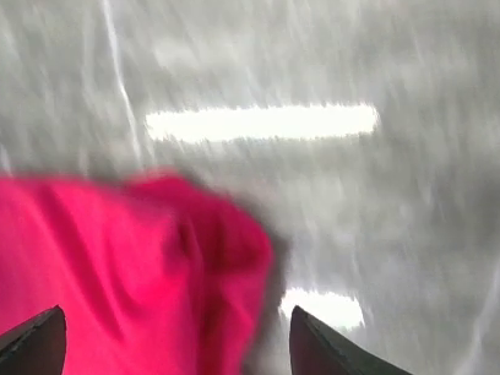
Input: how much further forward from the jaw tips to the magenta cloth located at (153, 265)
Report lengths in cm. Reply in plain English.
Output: Only counting the approach direction, the magenta cloth is forward of the fingertip plane by 3.9 centimeters.
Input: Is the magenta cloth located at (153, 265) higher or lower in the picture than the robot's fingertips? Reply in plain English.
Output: The magenta cloth located at (153, 265) is higher in the picture.
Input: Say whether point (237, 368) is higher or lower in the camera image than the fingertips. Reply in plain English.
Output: In the camera image, point (237, 368) appears lower than the fingertips.
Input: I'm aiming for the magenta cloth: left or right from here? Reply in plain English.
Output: For alignment with the magenta cloth, the direction of travel is left.
